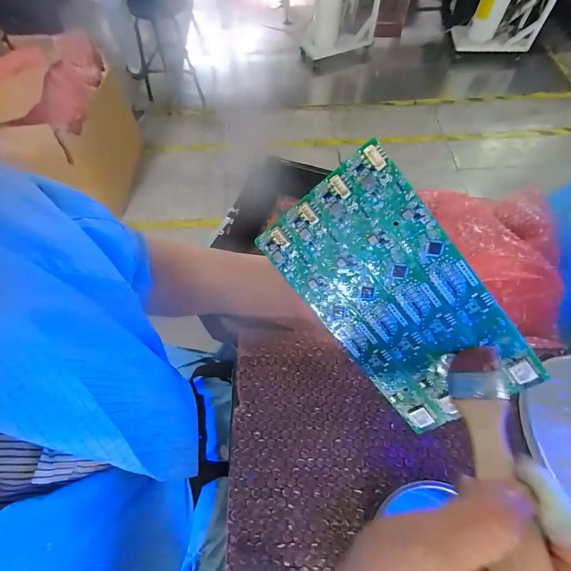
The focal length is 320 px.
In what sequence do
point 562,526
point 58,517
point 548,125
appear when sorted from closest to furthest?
point 562,526, point 58,517, point 548,125

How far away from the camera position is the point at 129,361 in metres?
0.240

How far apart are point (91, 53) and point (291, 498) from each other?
1807 millimetres

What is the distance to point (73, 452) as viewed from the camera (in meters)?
0.181

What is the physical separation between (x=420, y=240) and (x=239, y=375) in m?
0.291

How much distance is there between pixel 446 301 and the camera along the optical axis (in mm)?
222

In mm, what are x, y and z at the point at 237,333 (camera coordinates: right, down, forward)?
(-66, 67, 438)

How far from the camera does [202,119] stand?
2020 millimetres

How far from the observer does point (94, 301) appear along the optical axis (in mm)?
229

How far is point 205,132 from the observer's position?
198.8 cm

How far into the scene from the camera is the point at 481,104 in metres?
2.083

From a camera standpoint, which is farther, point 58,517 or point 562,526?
point 58,517

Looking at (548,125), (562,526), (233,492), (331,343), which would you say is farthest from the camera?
(548,125)

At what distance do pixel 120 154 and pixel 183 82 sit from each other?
0.669 m

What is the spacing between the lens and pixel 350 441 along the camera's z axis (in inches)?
15.00

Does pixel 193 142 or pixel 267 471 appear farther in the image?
pixel 193 142

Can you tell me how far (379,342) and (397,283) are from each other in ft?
0.161

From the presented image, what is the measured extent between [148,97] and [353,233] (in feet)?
8.119

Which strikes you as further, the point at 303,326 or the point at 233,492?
the point at 303,326

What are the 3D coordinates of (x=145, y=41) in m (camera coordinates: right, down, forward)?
(-0.882, -1.530, 2.015)

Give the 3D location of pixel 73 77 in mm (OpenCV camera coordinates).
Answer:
(-937, -916, 1404)

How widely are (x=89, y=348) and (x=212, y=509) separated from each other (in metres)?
0.280

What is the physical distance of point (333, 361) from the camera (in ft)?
1.379
